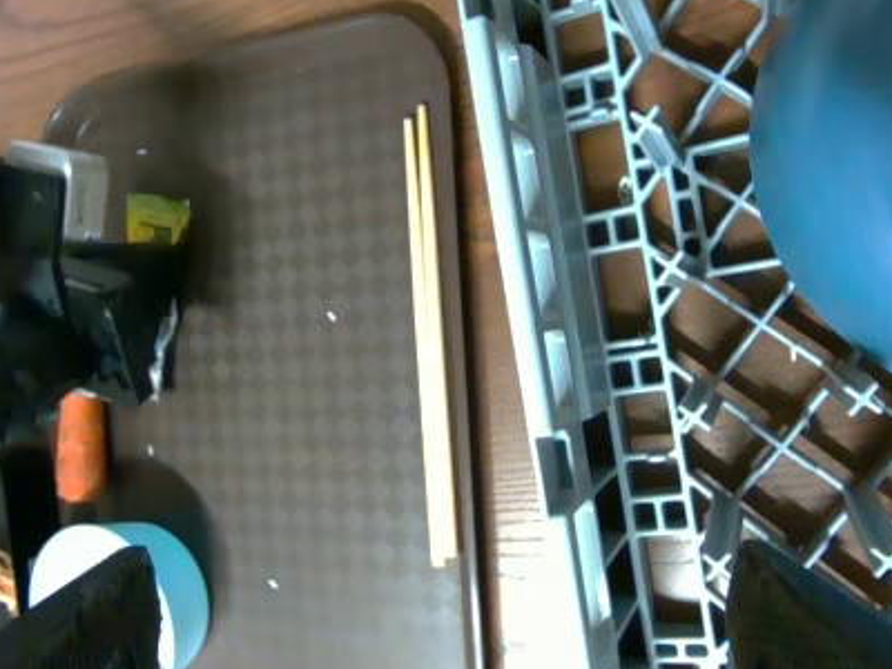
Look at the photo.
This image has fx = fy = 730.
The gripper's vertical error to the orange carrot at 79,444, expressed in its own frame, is 7.3 inches down.
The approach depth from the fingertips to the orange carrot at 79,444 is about 12.8 inches.
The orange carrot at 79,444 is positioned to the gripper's left.
